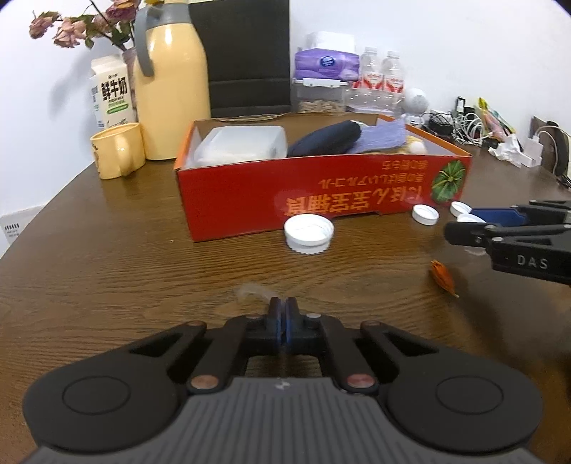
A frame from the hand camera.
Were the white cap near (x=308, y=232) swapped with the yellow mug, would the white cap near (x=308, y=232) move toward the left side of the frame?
Yes.
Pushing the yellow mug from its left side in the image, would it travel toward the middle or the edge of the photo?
The middle.
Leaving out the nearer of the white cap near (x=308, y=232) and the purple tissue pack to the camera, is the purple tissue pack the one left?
Yes.
